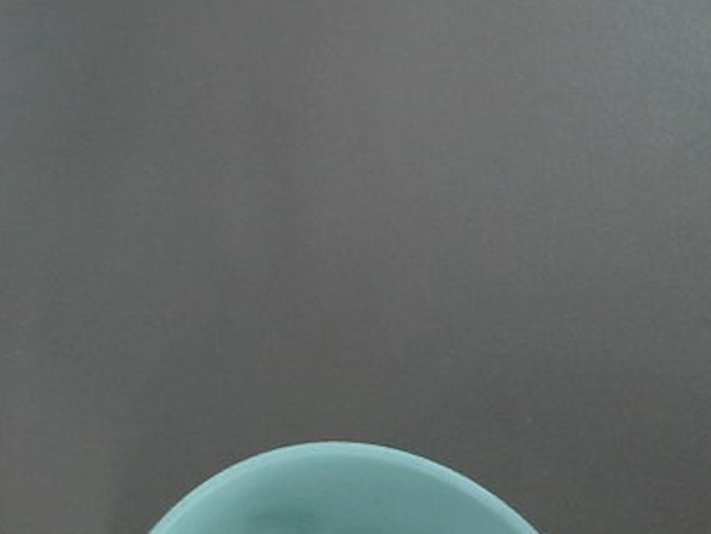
Q1. Could you estimate how far the surface at <155, 508> is from the camera?
A1. 10.9 in

Q2. am i right that the surface at <281, 338> is further from camera than the surface at <57, 83>
Reply YES or NO.
A2. NO

Q3. How much distance separates the camera from the surface at <311, 51>?
A3. 12.3 in

Q4. What's the 3D distance the surface at <634, 79> to the surface at <155, 508>?
A4. 8.7 in

Q5. Camera-to-surface at <269, 248> range?
A5. 11.6 in

Q6. depth from camera for the surface at <278, 246>
A6. 11.6 in

